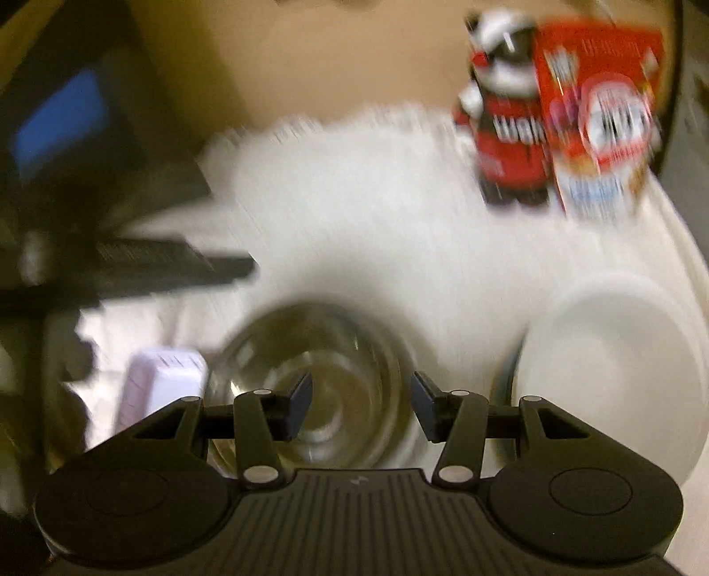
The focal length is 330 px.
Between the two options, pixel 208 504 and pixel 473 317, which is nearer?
pixel 208 504

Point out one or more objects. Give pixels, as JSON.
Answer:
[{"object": "white plate", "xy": [611, 354]}]

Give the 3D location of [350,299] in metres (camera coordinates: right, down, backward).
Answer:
(-0.008, 0.003, -0.366)

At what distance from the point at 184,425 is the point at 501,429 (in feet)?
0.275

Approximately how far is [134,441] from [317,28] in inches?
18.66

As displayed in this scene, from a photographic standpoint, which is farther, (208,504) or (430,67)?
(430,67)

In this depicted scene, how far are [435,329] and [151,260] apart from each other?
256 millimetres

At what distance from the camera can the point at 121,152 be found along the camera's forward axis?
36.6 cm

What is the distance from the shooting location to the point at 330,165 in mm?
434

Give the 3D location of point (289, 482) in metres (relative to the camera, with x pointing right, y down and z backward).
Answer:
(-0.013, 0.035, -0.054)

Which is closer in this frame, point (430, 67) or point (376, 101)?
point (430, 67)

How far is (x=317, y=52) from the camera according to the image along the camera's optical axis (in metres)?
0.360

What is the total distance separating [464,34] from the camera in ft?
1.010

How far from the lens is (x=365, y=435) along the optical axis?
26.5cm

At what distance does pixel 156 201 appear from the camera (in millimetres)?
437

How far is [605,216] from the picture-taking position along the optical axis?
314 mm

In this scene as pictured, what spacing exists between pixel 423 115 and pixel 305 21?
213 millimetres

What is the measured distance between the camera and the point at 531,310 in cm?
29.7
